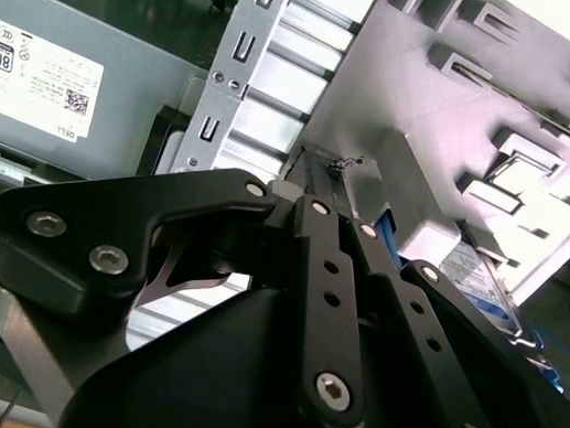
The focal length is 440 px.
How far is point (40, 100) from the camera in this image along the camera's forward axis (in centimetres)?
19.6

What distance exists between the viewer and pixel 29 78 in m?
0.191

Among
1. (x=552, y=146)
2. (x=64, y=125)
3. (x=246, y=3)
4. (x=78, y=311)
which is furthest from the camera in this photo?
(x=552, y=146)

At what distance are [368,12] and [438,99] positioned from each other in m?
0.087

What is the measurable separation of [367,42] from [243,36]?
186 millimetres

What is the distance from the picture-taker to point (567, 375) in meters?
1.711

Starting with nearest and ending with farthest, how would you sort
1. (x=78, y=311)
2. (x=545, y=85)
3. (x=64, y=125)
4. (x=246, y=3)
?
1. (x=78, y=311)
2. (x=246, y=3)
3. (x=64, y=125)
4. (x=545, y=85)

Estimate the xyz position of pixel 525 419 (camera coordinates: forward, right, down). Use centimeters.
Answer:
(8.6, 4.7, 4.0)

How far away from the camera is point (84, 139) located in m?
0.206

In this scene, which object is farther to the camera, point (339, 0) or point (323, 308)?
point (339, 0)

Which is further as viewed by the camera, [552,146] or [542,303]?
[542,303]

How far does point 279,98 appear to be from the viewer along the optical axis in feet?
1.157

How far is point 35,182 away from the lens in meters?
0.208

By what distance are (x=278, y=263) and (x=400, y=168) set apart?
0.748 ft

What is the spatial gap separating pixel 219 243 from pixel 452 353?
58 mm

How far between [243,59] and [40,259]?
12.4cm

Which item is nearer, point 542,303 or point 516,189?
point 516,189

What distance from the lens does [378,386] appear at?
80mm

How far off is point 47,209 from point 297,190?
0.078 meters

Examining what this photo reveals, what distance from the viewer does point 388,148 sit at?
352mm

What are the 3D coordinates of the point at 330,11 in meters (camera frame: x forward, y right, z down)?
(0.317, 0.033, -0.148)

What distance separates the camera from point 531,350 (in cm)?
29.0

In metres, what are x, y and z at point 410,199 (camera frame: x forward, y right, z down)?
(0.273, 0.078, -0.009)
